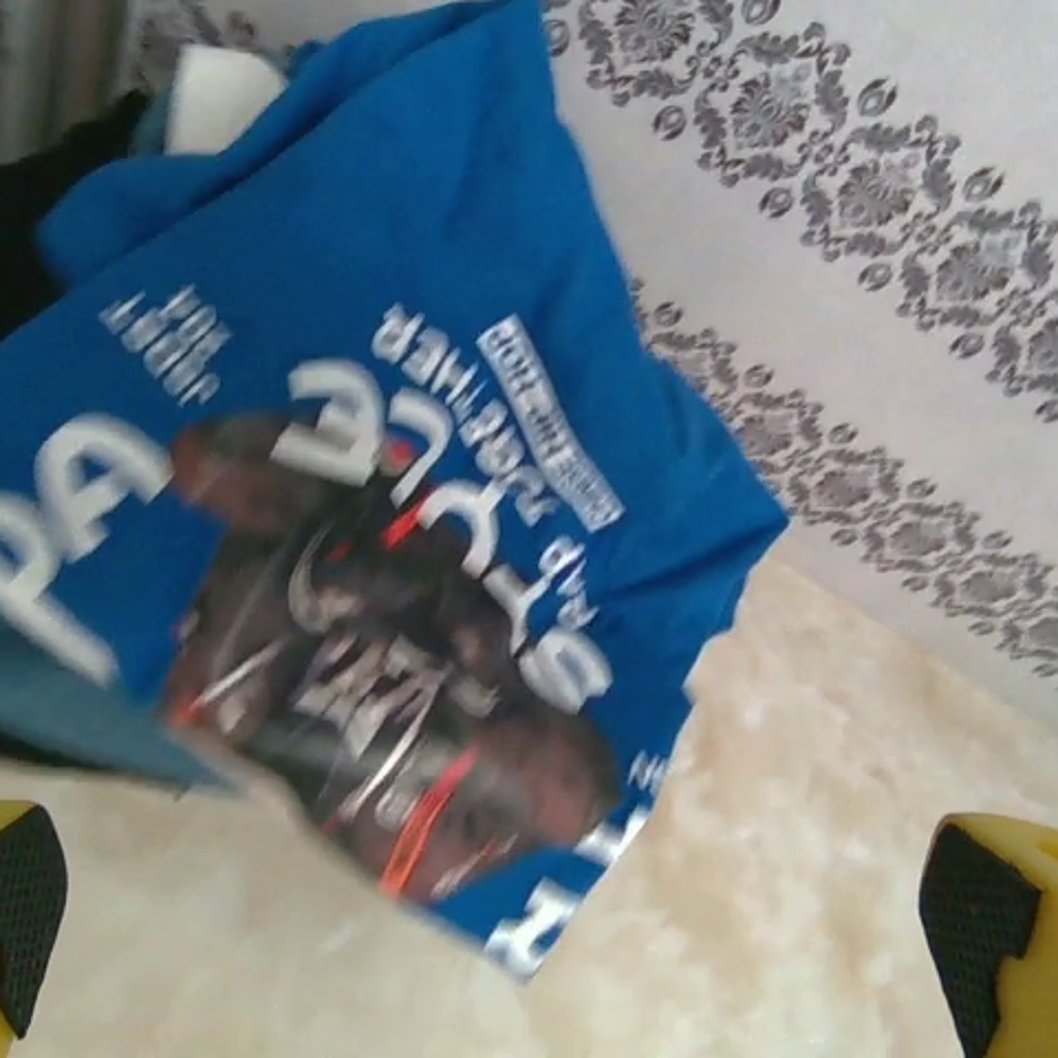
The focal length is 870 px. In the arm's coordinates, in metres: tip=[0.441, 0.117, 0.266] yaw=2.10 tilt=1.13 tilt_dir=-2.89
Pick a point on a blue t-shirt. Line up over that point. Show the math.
Blue t-shirt: at (338, 472)
Spot straight below the gripper: (100, 1026)
Offset right in the picture ≈ 0.010 m
Offset up in the picture ≈ 0.130 m
Picture right, in the arm's axes = (cos(yaw), sin(yaw)) = (cos(2.10), sin(2.10)) = (-0.505, 0.863)
Picture up, in the arm's axes = (-sin(yaw), cos(yaw)) = (-0.863, -0.505)
Move = offset right * picture right + offset up * picture up = 0.010 * (-0.505, 0.863) + 0.130 * (-0.863, -0.505) = (-0.117, -0.057) m
New position = tip + move = (0.441, 0.117) + (-0.117, -0.057) = (0.324, 0.060) m
Distance to move = sqrt((-0.117)^2 + (-0.057)^2) = 0.130 m
Lined up before moving (within 0.02 m)? 0.130 >= 0.02, so no
